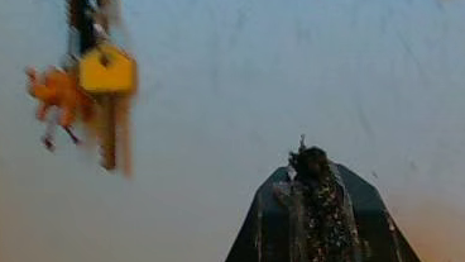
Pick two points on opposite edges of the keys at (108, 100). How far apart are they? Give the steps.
Real size ≈ 4.6 cm
Endpoints: (108, 43), (108, 168)
Size in pixels = 168 - 43 = 125 px
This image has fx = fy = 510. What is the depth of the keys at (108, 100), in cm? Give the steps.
Depth = focal length · real size / size in pixels = 510 · 4.6 / 125 = 18.8 cm
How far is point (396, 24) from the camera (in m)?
0.149
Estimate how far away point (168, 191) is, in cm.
18.5
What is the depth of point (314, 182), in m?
0.094
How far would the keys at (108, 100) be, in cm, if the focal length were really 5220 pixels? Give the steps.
Depth = focal length · real size / size in pixels = 5220 · 4.6 / 125 = 192.1 cm
